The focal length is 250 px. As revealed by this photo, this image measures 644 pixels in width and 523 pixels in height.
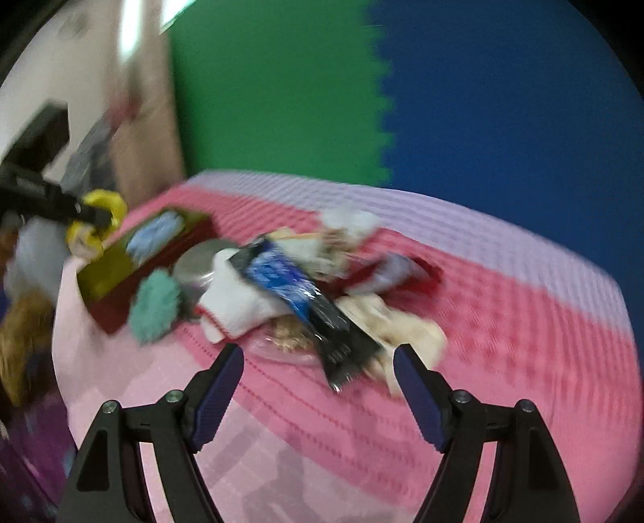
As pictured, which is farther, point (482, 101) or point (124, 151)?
point (124, 151)

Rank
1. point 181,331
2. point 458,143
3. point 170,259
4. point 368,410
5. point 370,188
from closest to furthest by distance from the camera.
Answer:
1. point 368,410
2. point 181,331
3. point 170,259
4. point 458,143
5. point 370,188

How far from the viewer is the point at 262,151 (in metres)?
0.60

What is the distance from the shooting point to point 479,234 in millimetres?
336

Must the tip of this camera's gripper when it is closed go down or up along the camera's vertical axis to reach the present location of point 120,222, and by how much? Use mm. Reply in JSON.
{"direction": "up", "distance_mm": 91}

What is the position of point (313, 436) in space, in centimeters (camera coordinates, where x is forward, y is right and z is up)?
(15.8, -0.3, -11.9)

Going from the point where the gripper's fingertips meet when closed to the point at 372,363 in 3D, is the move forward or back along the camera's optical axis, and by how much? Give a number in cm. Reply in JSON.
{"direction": "forward", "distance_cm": 4.8}

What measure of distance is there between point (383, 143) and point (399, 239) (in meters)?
0.23

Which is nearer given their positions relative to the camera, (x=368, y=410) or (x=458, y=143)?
(x=368, y=410)

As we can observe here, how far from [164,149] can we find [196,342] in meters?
0.81

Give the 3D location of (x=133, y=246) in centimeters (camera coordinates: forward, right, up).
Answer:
(33.6, -31.6, 5.4)

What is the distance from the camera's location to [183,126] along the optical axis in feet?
2.34

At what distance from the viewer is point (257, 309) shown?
0.725 ft

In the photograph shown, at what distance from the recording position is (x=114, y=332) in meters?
0.24

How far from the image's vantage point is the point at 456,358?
193 mm

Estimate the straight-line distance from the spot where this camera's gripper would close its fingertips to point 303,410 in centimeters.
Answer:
8.3

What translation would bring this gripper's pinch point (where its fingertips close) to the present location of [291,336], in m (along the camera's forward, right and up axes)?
(0.090, -0.024, -0.017)

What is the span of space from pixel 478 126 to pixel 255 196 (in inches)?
18.34

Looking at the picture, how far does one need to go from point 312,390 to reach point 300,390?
0.033 feet

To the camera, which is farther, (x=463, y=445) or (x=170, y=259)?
(x=170, y=259)

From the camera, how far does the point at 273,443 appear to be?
0.15 metres

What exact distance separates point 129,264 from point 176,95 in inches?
28.68

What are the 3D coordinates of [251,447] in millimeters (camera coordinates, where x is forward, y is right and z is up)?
(151, -50, -129)

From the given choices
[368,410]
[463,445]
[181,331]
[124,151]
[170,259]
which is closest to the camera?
[463,445]

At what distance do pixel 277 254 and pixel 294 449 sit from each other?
0.17 meters

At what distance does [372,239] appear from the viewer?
1.130 ft

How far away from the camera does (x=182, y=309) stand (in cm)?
25.9
